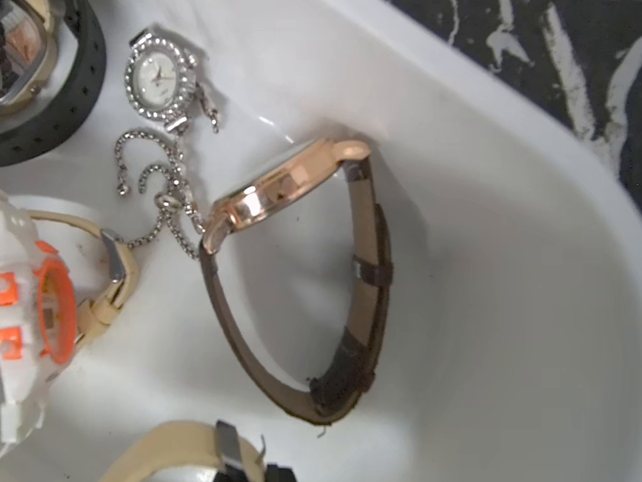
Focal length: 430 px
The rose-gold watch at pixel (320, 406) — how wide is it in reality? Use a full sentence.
The span of the rose-gold watch at pixel (320, 406) from edge to edge is 5.2 cm.
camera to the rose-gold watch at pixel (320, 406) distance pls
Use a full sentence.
The rose-gold watch at pixel (320, 406) appears at a camera distance of 12.7 cm.
